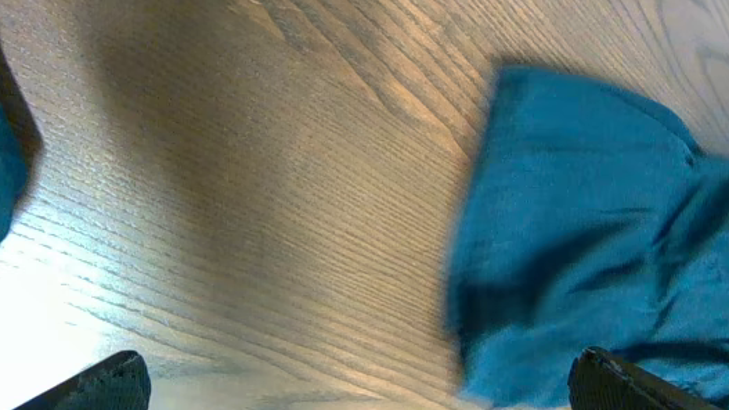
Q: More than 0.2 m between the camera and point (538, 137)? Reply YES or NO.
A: YES.
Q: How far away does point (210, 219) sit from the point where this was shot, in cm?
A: 24.6 cm.
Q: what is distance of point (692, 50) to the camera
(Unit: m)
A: 0.468 m.
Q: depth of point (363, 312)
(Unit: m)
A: 0.304 m.
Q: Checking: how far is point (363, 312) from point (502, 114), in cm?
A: 18.2 cm.
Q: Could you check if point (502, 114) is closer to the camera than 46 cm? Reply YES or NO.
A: YES.
